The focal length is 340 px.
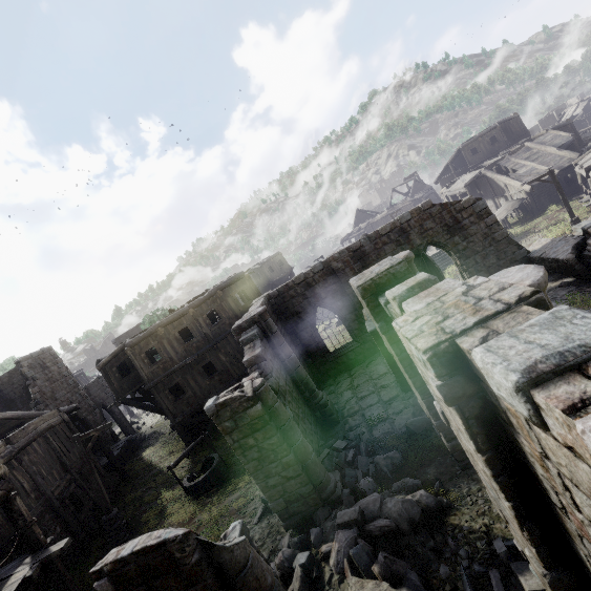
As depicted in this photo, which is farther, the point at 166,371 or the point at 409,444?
the point at 166,371

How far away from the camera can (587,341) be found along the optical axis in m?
2.35

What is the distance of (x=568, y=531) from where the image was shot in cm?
351

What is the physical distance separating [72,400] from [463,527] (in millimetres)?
29244

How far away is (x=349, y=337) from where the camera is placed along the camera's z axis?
29489 mm

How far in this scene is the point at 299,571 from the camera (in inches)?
287

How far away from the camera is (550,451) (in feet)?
8.72

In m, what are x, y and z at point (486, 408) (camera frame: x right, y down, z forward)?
(2.00, 1.20, 3.62)

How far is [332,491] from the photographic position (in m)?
9.40

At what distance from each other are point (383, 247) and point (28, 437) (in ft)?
63.3

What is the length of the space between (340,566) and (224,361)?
16068mm

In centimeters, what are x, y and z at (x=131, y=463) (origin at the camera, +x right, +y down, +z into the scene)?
(-1186, 1215, 2372)

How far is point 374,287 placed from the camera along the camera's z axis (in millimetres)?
8092

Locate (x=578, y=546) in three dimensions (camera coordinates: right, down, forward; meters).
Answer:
(2.81, 2.50, 3.44)

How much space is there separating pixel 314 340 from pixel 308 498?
10390 millimetres

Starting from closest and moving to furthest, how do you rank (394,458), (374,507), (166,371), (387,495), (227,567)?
(227,567), (374,507), (387,495), (394,458), (166,371)

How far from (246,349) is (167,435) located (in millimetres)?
18432

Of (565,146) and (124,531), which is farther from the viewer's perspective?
(565,146)

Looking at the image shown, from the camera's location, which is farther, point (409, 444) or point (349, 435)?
point (349, 435)

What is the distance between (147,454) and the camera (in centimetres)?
2407

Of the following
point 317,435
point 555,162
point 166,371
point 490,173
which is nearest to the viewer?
point 317,435

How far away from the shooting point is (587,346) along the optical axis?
233cm

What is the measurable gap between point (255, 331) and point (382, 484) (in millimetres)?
6712
